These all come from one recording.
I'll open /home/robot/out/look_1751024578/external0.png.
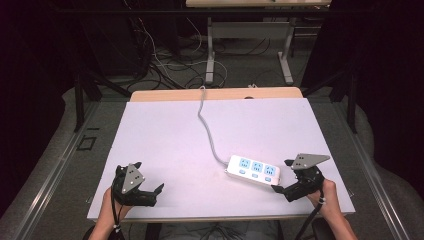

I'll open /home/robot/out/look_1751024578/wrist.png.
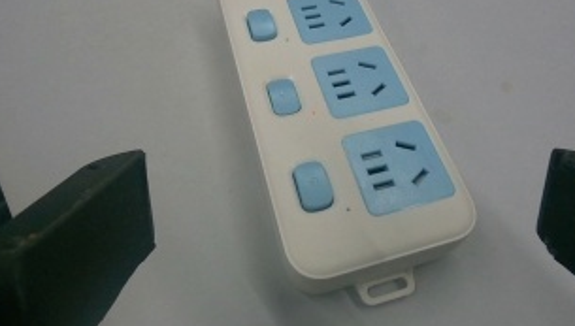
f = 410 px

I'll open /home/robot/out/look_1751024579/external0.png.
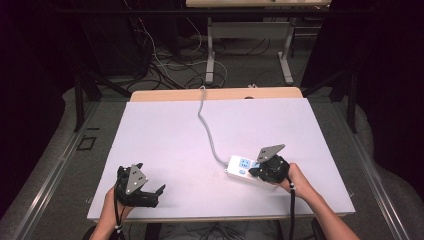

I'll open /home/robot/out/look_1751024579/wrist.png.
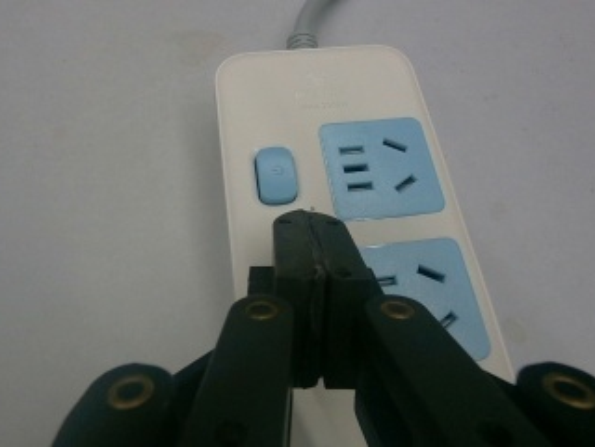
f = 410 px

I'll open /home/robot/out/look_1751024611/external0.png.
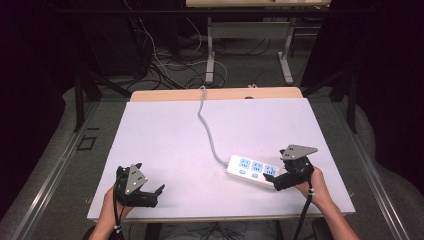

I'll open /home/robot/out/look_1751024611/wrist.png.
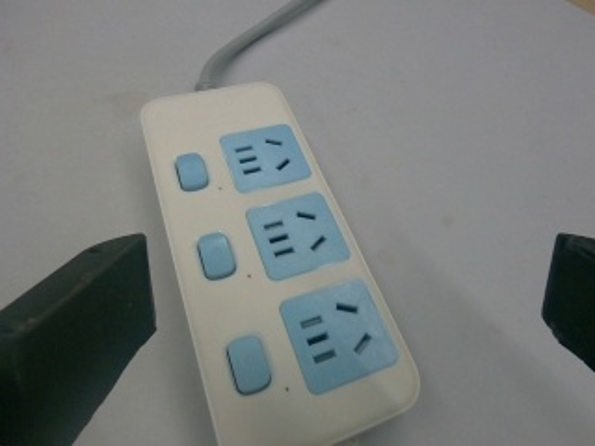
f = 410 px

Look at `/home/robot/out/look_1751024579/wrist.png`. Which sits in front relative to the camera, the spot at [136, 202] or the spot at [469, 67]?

Looks like the spot at [136, 202].

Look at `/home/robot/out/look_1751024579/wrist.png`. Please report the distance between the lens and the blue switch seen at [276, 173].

I'd say 120mm.

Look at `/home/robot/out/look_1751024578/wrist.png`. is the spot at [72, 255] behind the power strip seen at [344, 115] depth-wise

no

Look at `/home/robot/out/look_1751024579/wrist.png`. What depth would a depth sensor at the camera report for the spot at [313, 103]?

Maybe 133mm.

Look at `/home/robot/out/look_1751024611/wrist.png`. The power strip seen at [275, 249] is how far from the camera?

The depth is 157mm.

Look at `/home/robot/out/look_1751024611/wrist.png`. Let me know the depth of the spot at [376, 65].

About 267mm.

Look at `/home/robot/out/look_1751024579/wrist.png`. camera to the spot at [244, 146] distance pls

125mm or so.

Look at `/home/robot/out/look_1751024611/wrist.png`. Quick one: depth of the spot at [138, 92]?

The depth is 235mm.

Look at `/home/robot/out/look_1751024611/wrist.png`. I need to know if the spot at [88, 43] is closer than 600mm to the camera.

yes

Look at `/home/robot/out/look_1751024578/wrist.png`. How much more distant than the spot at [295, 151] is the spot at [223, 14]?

Just about 37mm.

